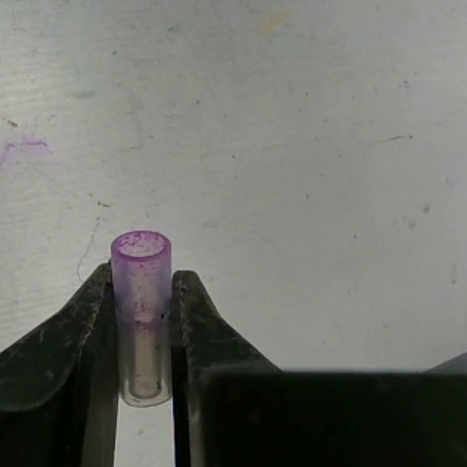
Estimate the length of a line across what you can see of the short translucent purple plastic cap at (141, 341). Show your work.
Actual span: about 4.3 cm
Opposite edges: (141, 231), (141, 407)
Span in the image = 407 - 231 = 176 px
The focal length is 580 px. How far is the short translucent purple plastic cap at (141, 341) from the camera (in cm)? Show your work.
Depth = focal length * actual span / span in the image = 580 * 4.3 / 176 = 14.2 cm
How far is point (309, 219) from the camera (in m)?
0.34
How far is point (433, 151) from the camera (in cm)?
38.0
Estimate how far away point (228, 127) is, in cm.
31.4
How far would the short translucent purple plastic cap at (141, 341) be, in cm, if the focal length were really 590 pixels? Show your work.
Depth = focal length * actual span / span in the image = 590 * 4.3 / 176 = 14.4 cm
